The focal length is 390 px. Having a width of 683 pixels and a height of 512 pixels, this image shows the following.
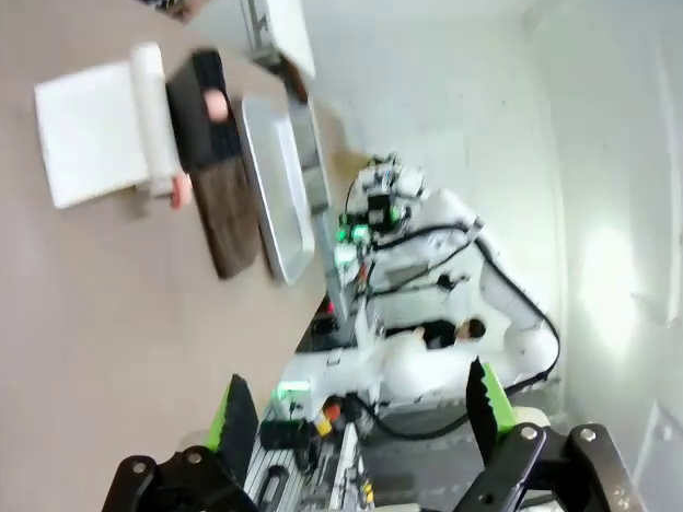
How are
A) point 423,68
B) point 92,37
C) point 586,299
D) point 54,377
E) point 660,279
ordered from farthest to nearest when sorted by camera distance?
point 423,68, point 586,299, point 660,279, point 92,37, point 54,377

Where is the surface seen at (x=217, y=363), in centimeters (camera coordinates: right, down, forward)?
(-15.9, 13.6, 47.3)

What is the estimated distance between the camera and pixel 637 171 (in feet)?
6.913

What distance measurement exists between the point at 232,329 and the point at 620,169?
2926 millimetres

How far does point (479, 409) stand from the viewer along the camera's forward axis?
0.119 m

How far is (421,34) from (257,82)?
3487 millimetres

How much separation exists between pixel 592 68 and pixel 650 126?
2.643 feet

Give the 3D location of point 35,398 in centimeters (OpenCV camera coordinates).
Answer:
(-21.4, 9.5, 20.3)

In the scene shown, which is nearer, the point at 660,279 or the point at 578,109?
the point at 660,279

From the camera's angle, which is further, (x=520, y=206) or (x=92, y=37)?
(x=520, y=206)

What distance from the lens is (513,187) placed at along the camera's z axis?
3790 mm

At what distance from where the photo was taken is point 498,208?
3.878 m

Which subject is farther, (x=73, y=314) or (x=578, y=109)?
(x=578, y=109)

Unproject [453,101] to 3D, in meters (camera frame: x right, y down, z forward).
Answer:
(1.129, -1.587, 3.712)

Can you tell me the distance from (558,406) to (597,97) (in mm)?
3303

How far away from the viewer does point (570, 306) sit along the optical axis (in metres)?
3.627

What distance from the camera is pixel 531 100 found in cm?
352.2

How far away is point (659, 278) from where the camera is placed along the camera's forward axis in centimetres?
201.5

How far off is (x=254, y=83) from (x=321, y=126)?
139.3 cm

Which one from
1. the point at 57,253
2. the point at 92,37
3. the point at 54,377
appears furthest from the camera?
the point at 92,37

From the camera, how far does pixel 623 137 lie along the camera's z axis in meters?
2.201

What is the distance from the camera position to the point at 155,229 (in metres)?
0.395

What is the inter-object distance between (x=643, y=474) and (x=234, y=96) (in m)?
3.536
